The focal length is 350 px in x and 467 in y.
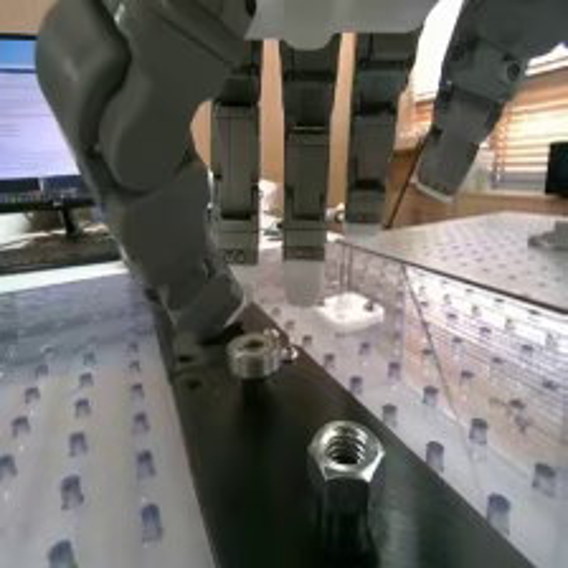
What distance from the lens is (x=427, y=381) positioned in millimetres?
169

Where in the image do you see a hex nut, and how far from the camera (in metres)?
(346, 452), 0.097 metres

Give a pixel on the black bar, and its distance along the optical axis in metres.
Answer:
(272, 437), 0.129 metres

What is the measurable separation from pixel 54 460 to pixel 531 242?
0.480m

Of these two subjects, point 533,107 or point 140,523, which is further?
point 533,107

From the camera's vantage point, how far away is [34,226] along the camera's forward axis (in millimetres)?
1187

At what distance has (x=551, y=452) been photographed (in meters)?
0.125

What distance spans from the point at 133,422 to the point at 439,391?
140mm

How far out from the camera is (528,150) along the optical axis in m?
2.414

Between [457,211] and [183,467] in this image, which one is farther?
[457,211]

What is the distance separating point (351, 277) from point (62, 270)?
0.654 metres

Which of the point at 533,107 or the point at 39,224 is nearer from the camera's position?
the point at 39,224

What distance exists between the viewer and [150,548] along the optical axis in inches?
3.99

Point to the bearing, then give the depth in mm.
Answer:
(257, 356), 144 mm

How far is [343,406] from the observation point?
0.143 meters

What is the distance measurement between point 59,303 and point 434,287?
1.072ft

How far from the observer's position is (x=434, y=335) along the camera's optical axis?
0.698ft

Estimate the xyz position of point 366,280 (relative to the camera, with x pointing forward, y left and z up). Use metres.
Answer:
(0.316, -0.072, 0.002)

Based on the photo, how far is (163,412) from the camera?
0.523 ft

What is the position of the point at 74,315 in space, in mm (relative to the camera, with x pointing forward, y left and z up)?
(275, 169, -20)
